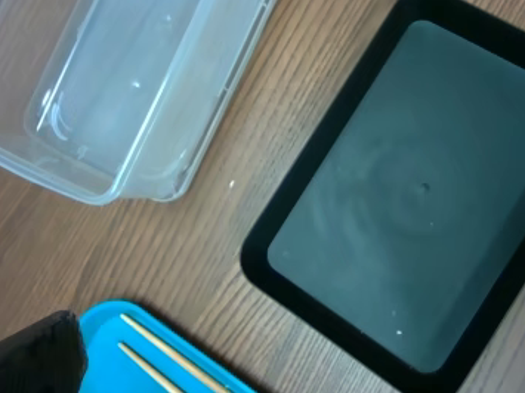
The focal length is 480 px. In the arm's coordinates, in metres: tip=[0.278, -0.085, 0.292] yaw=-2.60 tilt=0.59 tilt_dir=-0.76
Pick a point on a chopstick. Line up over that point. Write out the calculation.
Chopstick: pixel (219, 389)
Spot straight below the gripper: (377, 256)
Error right in the picture ≈ -0.130 m
Error up in the picture ≈ -0.109 m
Picture right, in the arm's axes = (cos(yaw), sin(yaw)) = (cos(-2.60), sin(-2.60)) = (-0.857, -0.516)
Picture up, in the arm's axes = (-sin(yaw), cos(yaw)) = (0.516, -0.857)
Move = error right × picture right + error up × picture up = -0.130 × (-0.857, -0.516) + (-0.109) × (0.516, -0.857) = (0.055, 0.160) m
Goal = tip + move = (0.278, -0.085) + (0.055, 0.160) = (0.333, 0.075) m
Distance to move = √(0.055² + 0.160²) = 0.169 m
Lined up already (within 0.02 m)? 0.169 ≥ 0.02, so no
